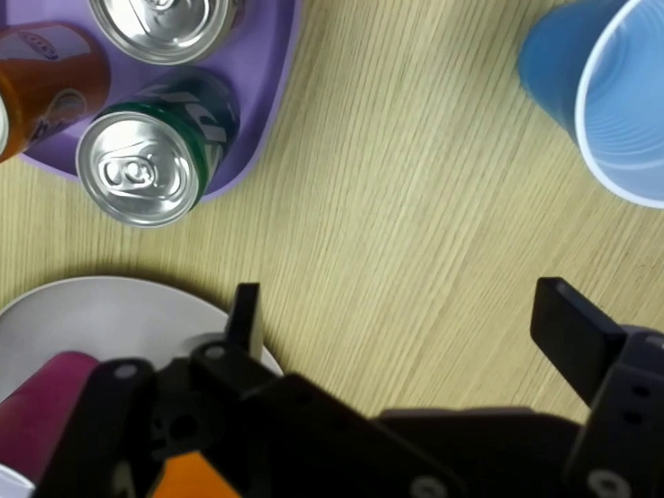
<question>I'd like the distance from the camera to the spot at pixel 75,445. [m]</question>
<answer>0.083 m</answer>
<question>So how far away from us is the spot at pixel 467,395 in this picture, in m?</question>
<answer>0.412 m</answer>
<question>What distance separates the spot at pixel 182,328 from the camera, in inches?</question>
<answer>15.0 in</answer>
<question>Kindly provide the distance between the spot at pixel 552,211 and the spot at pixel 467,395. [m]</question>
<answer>0.163 m</answer>
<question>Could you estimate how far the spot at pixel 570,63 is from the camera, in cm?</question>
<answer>20.7 cm</answer>
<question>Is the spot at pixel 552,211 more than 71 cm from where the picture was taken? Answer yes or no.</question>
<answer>No</answer>
